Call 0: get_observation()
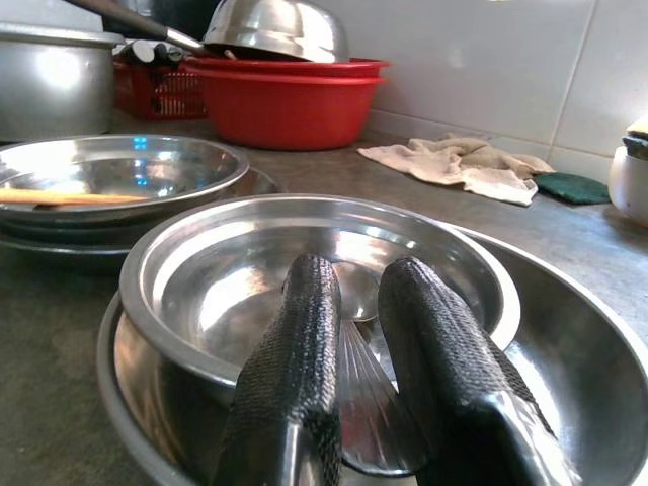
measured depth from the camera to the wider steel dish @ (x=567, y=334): 0.171m
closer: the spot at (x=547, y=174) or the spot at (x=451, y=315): the spot at (x=451, y=315)
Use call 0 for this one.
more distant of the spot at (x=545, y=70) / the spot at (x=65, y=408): the spot at (x=545, y=70)
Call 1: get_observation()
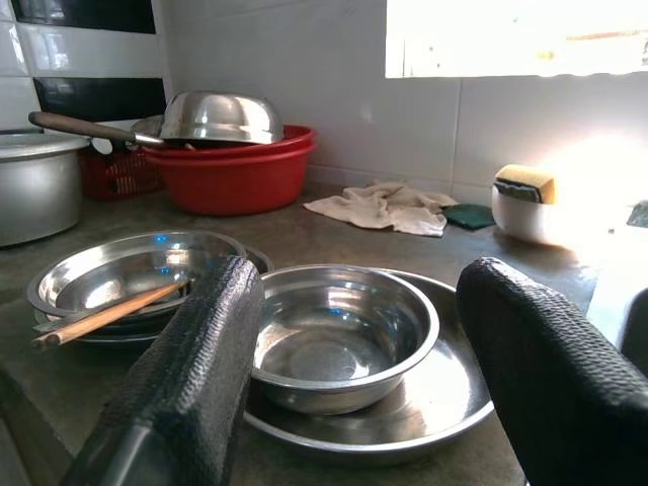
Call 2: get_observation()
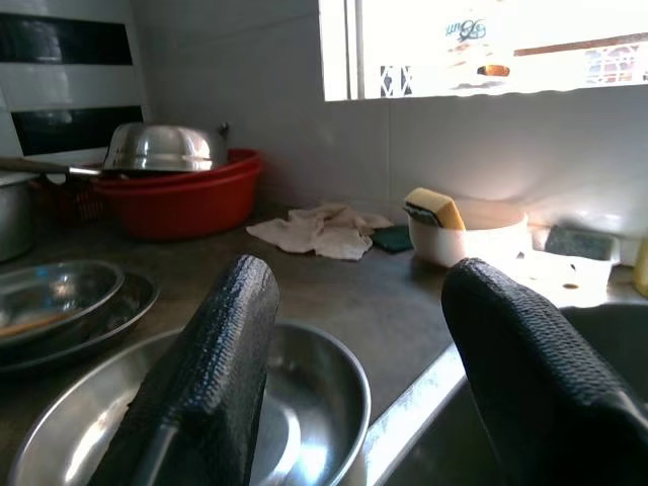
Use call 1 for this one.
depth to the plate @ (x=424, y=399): 0.249m
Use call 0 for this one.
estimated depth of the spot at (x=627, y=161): 0.348m
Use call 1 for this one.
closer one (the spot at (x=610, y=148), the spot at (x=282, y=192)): the spot at (x=610, y=148)
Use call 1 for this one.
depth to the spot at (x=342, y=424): 0.230m
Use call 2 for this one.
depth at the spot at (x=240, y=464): 0.065m
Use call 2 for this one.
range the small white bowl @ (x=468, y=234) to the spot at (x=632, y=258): 0.168m
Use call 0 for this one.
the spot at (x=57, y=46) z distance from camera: 0.427m
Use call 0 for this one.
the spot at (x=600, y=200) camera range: 0.413m
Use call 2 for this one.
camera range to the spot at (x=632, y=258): 0.424m
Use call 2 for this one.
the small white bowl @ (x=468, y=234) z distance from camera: 0.432m
